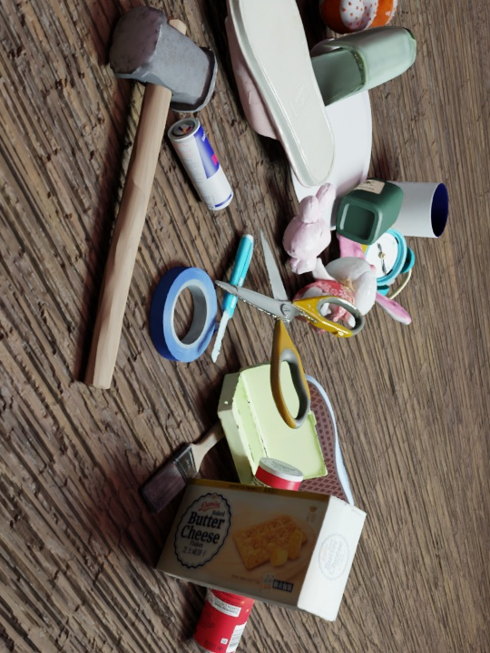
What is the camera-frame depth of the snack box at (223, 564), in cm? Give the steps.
Edges: (175, 516), (353, 564)
Actual size across the view ≈ 18.0 cm
Size in pixels = √((353 - 175)² + (564 - 516)²) = 184 px
Focal length ≈ 830 px
Distance = focal length × actual size / size in pixels = 830 × 18.0 / 184 = 81.2 cm
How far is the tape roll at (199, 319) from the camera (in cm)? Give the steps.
Edges: (184, 266), (185, 362)
Actual size across the view ≈ 9.6 cm
Size in pixels = √((185 - 184)² + (362 - 266)²) = 96 px
Distance = focal length × actual size / size in pixels = 830 × 9.6 / 96 = 83.0 cm
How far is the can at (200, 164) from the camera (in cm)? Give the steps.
Edges: (179, 120), (225, 208)
Actual size across the view ≈ 9.7 cm
Size in pixels = √((225 - 179)² + (208 - 120)²) = 99 px
Distance = focal length × actual size / size in pixels = 830 × 9.7 / 99 = 81.3 cm
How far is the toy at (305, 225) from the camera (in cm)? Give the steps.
Edges: (325, 183), (320, 278)
Actual size across the view ≈ 11.4 cm
Size in pixels = √((325 - 320)² + (278 - 183)²) = 95 px
Distance = focal length × actual size / size in pixels = 830 × 11.4 / 95 = 99.6 cm
